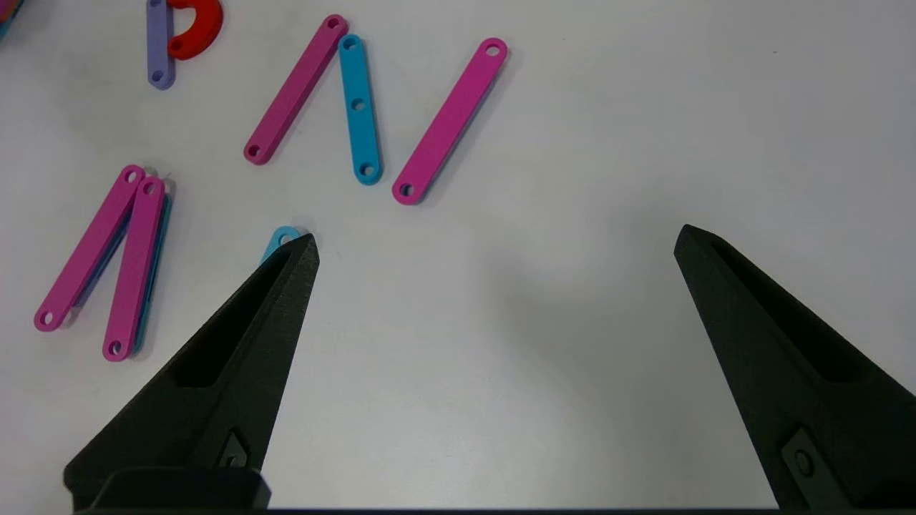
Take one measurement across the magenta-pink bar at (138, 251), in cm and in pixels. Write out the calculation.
True span: about 12.8 cm
Edges: (115, 360), (155, 177)
Apparent span = sqrt((155 - 115)^2 + (360 - 177)^2) = 187 px
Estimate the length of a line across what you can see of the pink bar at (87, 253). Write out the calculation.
True span: about 12.9 cm
Edges: (41, 331), (140, 167)
Apparent span = sqrt((140 - 41)^2 + (331 - 167)^2) = 192 px
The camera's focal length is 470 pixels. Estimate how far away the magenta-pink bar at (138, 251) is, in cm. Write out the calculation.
Depth = focal length * true span / apparent span = 470 * 12.8 / 187 = 32.2 cm
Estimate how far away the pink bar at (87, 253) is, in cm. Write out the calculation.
Depth = focal length * true span / apparent span = 470 * 12.9 / 192 = 31.6 cm
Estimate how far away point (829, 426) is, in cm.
7.1
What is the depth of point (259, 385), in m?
0.09
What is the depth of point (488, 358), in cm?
27.8
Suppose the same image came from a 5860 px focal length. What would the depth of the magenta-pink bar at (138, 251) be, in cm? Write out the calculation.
Depth = focal length * true span / apparent span = 5860 * 12.8 / 187 = 401.1 cm
